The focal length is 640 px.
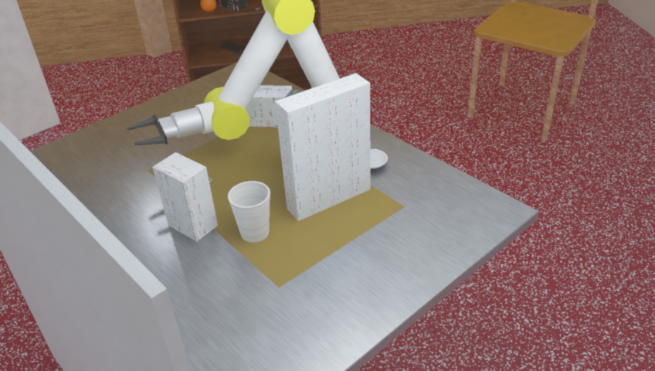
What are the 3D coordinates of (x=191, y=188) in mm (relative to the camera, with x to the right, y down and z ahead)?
(-288, 6, 1346)

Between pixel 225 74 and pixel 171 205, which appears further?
pixel 225 74

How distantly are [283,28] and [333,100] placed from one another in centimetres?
23.4

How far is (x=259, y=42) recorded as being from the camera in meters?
1.48

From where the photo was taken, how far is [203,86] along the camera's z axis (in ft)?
6.51

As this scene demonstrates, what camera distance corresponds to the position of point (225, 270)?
4.430ft

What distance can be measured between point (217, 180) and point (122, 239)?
0.917 ft

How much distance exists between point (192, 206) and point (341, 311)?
39.5cm

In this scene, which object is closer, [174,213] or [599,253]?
[174,213]

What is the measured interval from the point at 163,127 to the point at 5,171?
469mm

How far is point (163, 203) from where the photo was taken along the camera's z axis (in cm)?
142.8

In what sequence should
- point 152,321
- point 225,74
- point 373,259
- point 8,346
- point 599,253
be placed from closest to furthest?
point 152,321, point 373,259, point 225,74, point 8,346, point 599,253

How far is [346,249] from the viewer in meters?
1.38

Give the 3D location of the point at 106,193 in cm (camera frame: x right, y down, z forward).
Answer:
(-54.7, 2.0, 157.8)

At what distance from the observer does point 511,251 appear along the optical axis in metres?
2.42

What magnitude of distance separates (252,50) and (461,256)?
0.67 metres

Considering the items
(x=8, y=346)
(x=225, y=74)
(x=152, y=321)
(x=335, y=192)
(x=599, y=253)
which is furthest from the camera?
(x=599, y=253)

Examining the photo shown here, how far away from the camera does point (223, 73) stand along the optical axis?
205.0 centimetres

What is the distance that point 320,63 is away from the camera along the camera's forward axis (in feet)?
5.06

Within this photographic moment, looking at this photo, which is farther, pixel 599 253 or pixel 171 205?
pixel 599 253

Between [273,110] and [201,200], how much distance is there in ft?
1.48

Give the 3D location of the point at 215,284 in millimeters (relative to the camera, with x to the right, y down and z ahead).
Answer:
(-233, 204, 1320)

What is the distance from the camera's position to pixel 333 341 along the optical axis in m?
1.19
